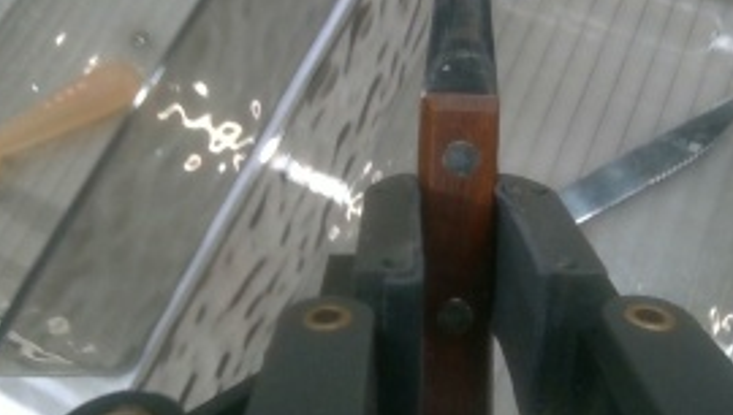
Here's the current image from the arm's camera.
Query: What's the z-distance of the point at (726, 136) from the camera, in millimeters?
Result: 216 mm
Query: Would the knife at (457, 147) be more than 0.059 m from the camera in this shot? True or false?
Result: true
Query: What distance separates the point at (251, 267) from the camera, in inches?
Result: 7.0 in
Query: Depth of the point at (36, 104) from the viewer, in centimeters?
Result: 26.8 cm
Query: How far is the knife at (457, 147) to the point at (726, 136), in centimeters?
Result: 18.2 cm
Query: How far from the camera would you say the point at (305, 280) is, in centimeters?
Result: 22.3 cm
